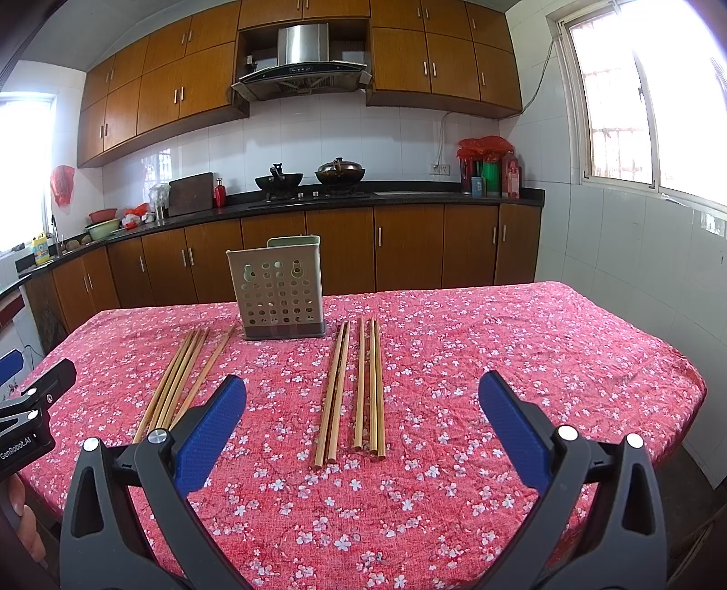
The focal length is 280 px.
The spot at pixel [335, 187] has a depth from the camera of 170 cm.
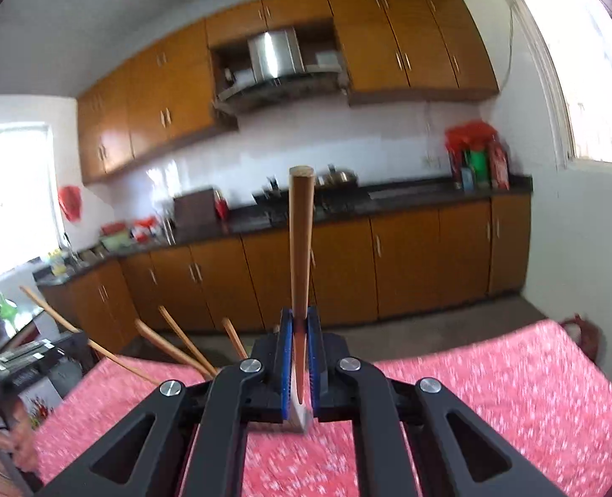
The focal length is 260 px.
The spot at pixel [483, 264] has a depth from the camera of 141 cm.
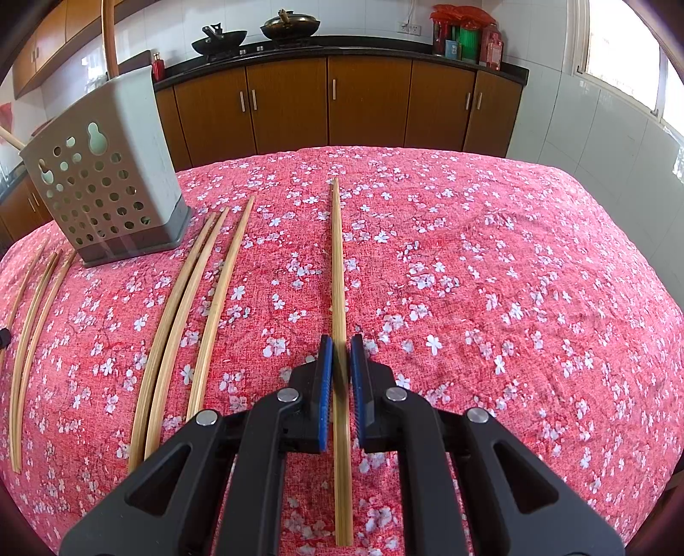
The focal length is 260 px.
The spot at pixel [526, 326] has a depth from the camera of 14 cm.
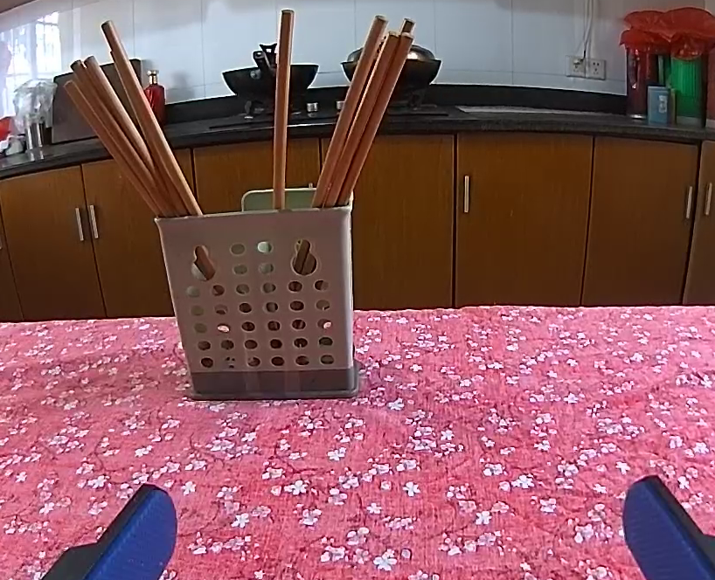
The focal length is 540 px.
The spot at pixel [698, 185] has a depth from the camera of 148 cm.
